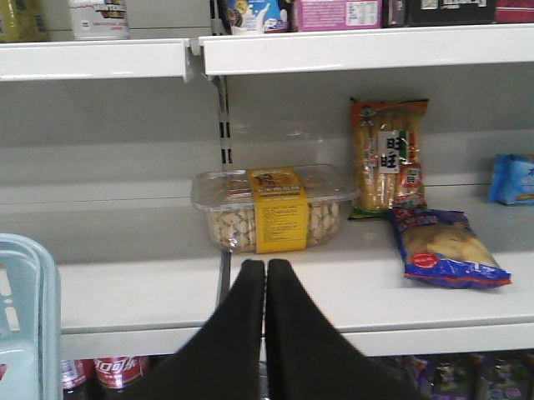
Input: Please report the up or down distance, in the wrist camera image, between the gripper's pointing line and the basket. I need it in cm.
Output: 11.5cm down.
Input: Is the basket rightward of where the gripper currently is? Yes or no?
Output: No.
Input: Compute the distance along the gripper's forward axis from the finger tips to the basket. I need it in cm.
Output: 14.8cm.
